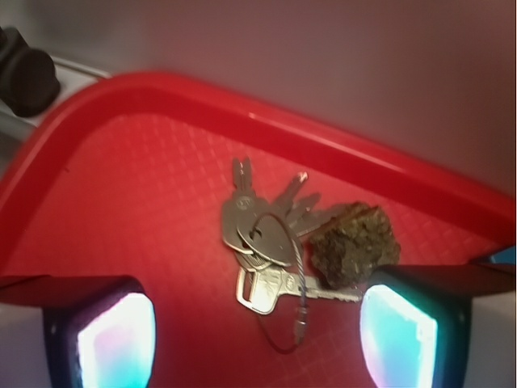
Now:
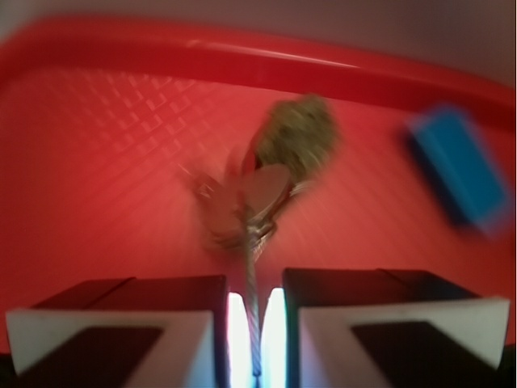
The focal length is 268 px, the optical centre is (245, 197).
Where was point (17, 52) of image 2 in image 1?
[119, 91]
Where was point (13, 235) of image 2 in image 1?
[75, 252]
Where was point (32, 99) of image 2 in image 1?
[123, 134]
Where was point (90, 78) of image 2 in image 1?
[177, 129]
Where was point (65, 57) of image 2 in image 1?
[159, 106]
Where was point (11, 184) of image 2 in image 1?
[86, 205]
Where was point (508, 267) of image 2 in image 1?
out of view
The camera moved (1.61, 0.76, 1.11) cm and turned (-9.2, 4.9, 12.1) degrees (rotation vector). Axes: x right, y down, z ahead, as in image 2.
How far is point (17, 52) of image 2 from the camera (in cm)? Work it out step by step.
In image 1: (119, 91)
Lens distortion: too large to triangulate
Depth by eye ≈ 11.2 cm
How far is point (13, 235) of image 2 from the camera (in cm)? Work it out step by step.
In image 1: (75, 252)
Lens distortion: too large to triangulate
Depth by eye ≈ 11.0 cm
